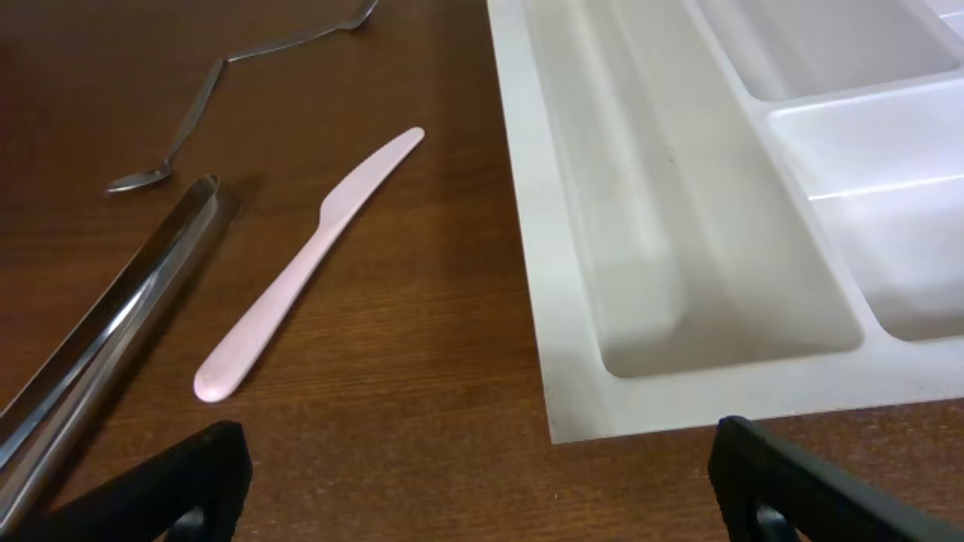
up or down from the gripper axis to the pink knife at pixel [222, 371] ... down
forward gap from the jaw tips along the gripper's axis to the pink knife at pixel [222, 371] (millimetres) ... 104
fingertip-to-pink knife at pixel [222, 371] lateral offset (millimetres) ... left 116
